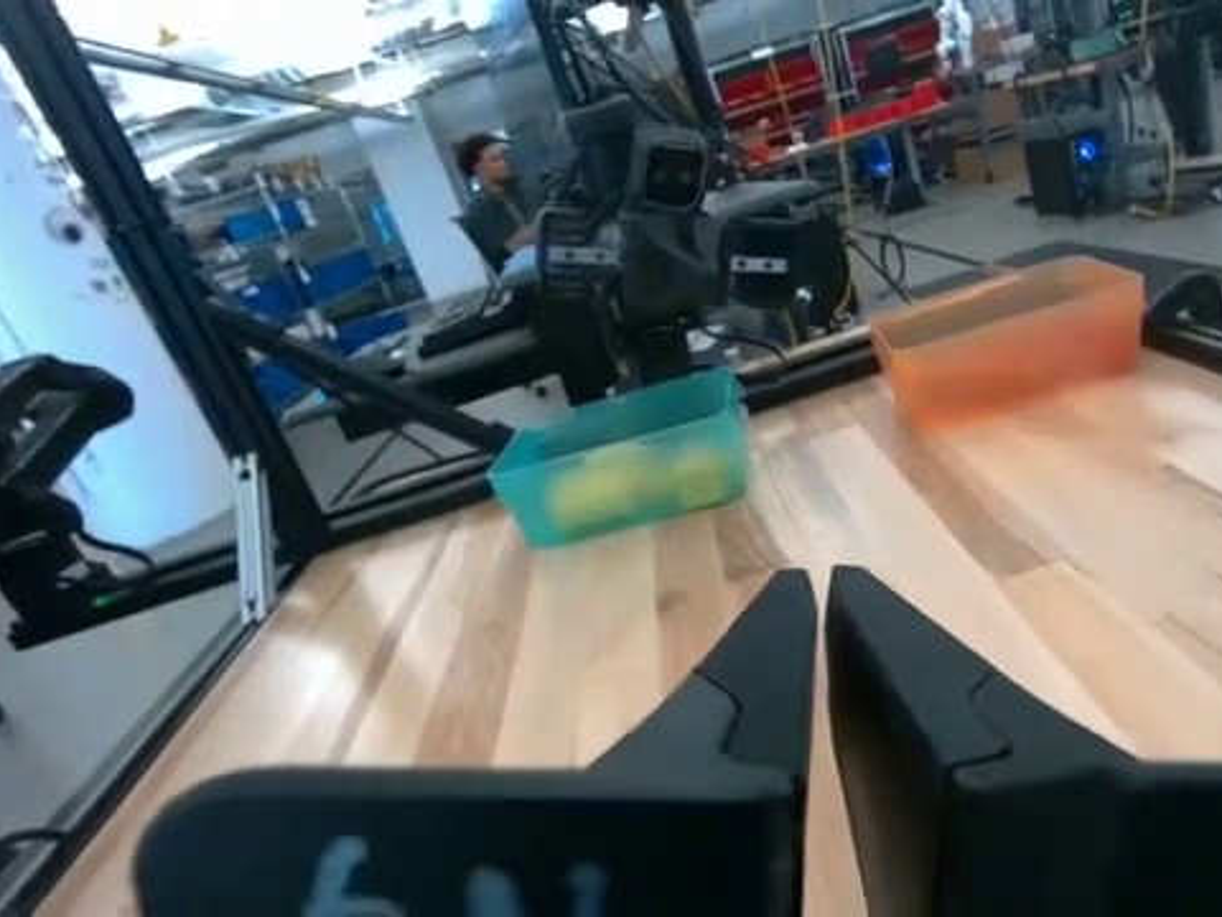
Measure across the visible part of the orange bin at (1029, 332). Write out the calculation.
Real span ≈ 19.4 cm
Edge pixels: (888, 375), (1144, 299)
Span in pixels = √((1144 - 888)² + (375 - 299)²) = 267 px
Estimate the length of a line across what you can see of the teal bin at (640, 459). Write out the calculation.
Real span ≈ 18.8 cm
Edge pixels: (497, 494), (748, 428)
Span in pixels = √((748 - 497)² + (494 - 428)²) = 260 px
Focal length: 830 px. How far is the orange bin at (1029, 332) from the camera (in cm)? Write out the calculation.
Distance from the camera = focal length · real span / span in pixels = 830 · 19.4 / 267 = 60.3 cm
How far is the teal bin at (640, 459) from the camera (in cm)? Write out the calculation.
Distance from the camera = focal length · real span / span in pixels = 830 · 18.8 / 260 = 60.0 cm
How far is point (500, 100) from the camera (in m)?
4.104
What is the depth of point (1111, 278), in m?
0.632
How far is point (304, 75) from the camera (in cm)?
392.0
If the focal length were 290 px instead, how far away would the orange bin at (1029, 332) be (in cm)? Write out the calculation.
Distance from the camera = focal length · real span / span in pixels = 290 · 19.4 / 267 = 21.1 cm
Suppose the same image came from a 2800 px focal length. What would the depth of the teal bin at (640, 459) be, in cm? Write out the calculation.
Distance from the camera = focal length · real span / span in pixels = 2800 · 18.8 / 260 = 202.5 cm
